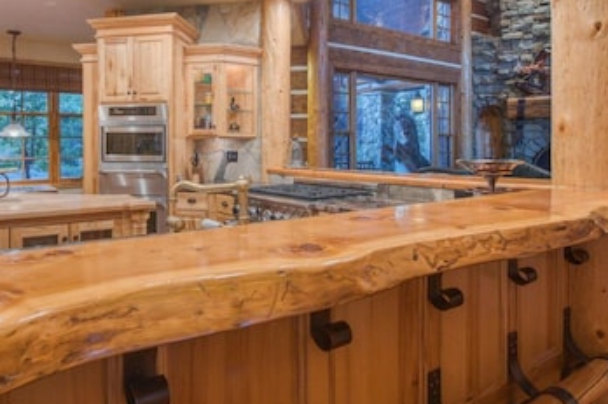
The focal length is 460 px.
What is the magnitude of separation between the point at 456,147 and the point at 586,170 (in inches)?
246

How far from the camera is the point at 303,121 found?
6123mm

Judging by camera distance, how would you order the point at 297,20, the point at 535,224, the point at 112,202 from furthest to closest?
1. the point at 297,20
2. the point at 112,202
3. the point at 535,224

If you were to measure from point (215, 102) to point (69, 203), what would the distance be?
212 centimetres

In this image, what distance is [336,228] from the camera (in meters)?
1.09

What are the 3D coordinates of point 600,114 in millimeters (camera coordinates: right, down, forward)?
(1234, -393, 2125)

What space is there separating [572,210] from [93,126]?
4716 mm

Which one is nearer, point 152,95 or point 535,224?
point 535,224

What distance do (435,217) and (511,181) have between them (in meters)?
1.41

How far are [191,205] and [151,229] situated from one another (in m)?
0.54

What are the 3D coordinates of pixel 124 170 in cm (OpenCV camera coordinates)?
(-185, -33, 445)

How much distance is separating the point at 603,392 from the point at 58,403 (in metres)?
1.97

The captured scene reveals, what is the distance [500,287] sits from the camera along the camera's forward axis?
1823 mm

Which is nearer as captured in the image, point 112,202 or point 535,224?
point 535,224

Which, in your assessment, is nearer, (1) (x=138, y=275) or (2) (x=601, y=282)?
(1) (x=138, y=275)

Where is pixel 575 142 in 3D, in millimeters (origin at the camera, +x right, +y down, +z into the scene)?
(1161, -281, 2182)

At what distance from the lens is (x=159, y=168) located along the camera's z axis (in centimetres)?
440

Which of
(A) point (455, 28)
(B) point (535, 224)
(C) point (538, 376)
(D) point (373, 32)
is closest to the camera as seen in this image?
(B) point (535, 224)

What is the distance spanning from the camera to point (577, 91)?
7.09 ft

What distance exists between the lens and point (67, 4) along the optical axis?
14.8 ft

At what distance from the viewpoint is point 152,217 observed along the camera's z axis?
4.53 meters

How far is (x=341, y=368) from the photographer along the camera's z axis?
1308mm

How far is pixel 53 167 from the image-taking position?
640 centimetres
